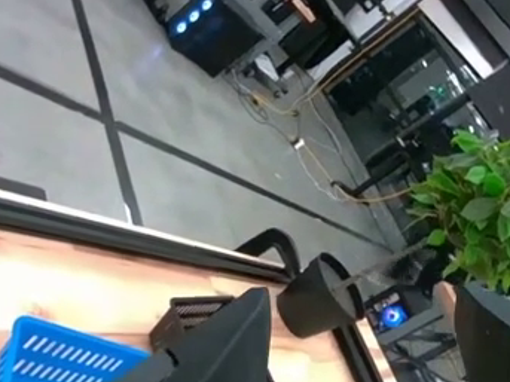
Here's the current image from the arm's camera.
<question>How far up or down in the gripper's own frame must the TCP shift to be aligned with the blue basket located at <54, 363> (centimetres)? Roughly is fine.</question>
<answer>16 down</answer>
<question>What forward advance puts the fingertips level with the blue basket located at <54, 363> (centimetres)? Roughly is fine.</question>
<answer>20</answer>
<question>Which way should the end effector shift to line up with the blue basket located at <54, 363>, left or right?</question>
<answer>left</answer>
